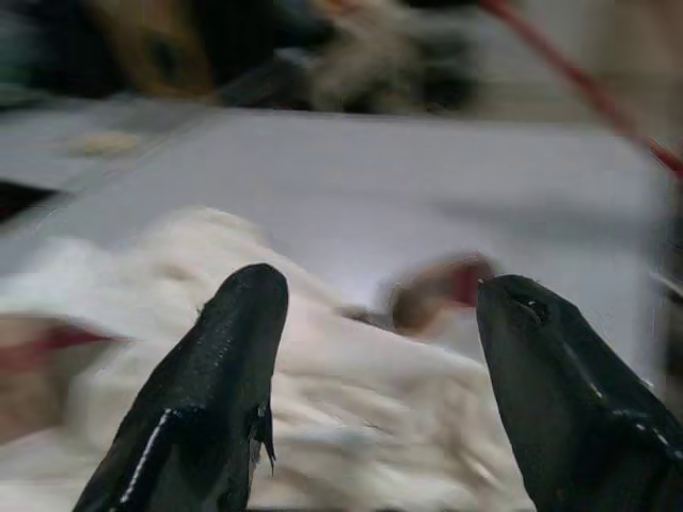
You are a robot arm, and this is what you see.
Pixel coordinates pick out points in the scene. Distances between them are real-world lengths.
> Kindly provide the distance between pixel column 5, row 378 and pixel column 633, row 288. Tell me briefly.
Just about 41.0 centimetres.
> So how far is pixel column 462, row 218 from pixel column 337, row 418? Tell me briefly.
Around 26.1 centimetres, point to point.
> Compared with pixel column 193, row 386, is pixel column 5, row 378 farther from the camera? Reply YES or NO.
YES
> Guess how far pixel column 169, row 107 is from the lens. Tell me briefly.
It's 86.4 centimetres away.
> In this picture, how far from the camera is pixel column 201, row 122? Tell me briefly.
I'd estimate 79.1 centimetres.
